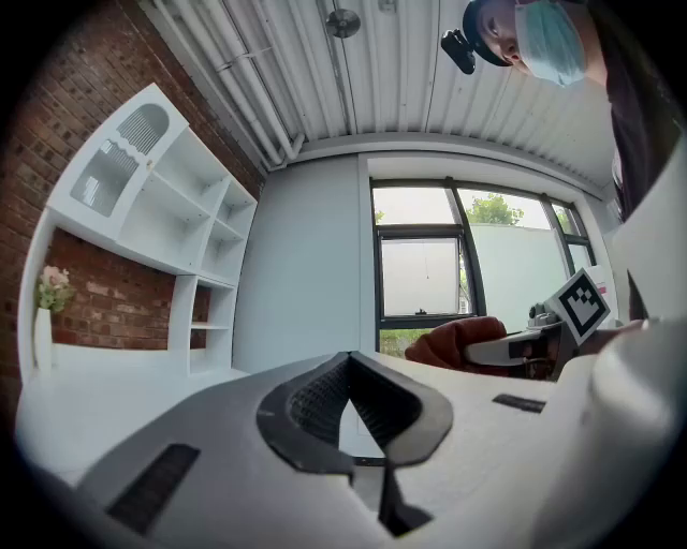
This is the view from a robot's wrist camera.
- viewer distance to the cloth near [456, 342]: 18 centimetres
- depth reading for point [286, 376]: 7 centimetres
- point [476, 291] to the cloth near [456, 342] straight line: 144 centimetres
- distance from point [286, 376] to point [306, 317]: 112 centimetres
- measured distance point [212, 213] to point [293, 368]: 103 centimetres
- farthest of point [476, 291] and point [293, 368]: point [476, 291]
